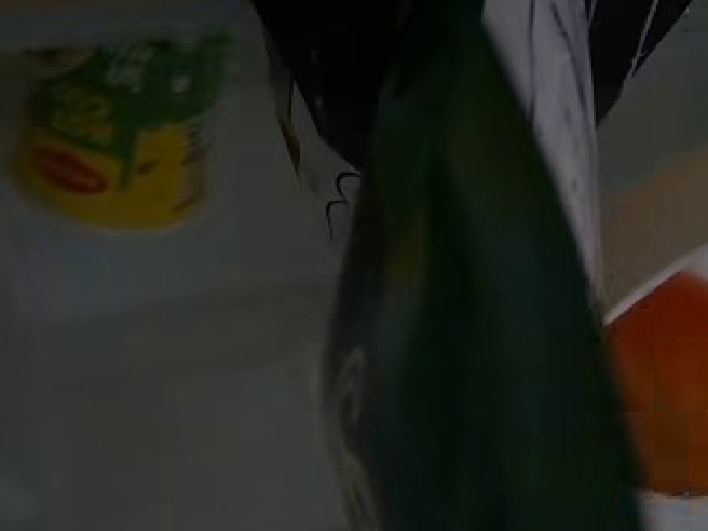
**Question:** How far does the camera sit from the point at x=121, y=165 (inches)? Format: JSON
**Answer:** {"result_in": 13.8}

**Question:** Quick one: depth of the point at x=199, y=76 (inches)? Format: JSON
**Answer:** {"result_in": 13.3}

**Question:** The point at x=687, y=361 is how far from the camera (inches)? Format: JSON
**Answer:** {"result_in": 8.3}

